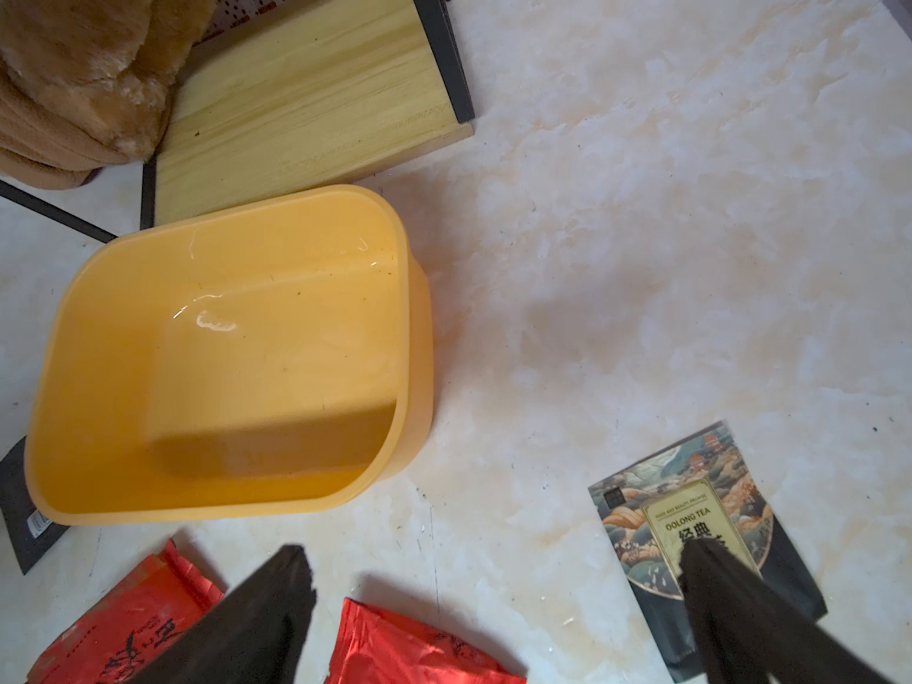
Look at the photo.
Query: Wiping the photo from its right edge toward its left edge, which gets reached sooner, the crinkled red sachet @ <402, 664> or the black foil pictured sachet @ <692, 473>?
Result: the black foil pictured sachet
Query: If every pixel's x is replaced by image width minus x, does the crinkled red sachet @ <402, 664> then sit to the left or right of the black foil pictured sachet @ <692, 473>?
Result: right
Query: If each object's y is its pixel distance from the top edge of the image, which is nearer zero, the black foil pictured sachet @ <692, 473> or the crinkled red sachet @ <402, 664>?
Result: the black foil pictured sachet
